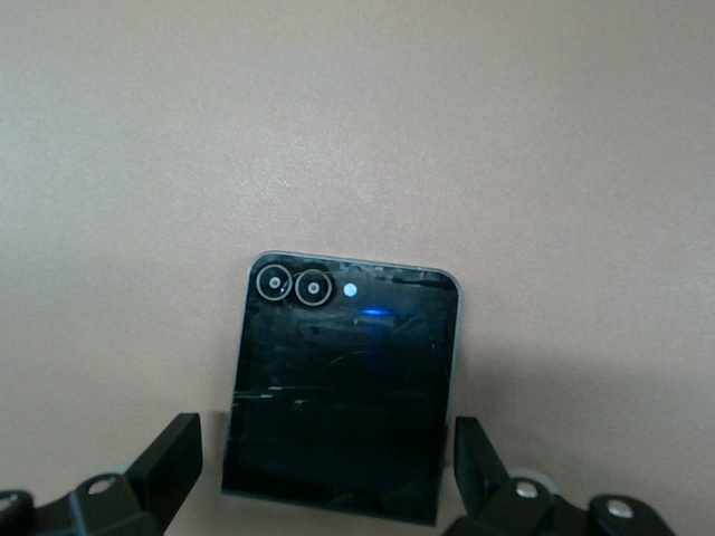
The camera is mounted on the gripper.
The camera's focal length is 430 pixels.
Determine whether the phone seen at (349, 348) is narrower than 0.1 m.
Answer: Yes
